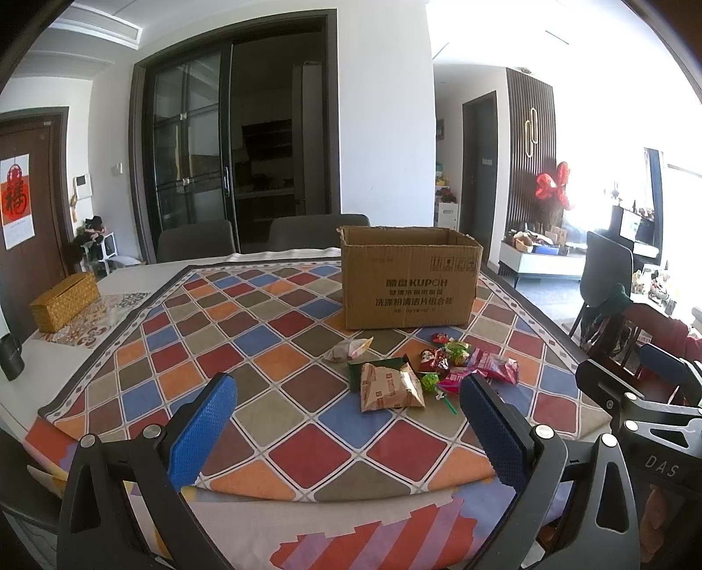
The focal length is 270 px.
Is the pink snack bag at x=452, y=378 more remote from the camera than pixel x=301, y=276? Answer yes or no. no
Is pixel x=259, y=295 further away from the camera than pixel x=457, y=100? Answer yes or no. no
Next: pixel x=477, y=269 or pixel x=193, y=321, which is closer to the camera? Pixel x=477, y=269, by the look of it.
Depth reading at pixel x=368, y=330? Depth: 46.6 centimetres.
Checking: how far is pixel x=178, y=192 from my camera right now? The camera is 159.0 centimetres from pixel x=178, y=192.
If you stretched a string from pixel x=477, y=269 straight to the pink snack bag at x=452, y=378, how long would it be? I get 20.1 centimetres.
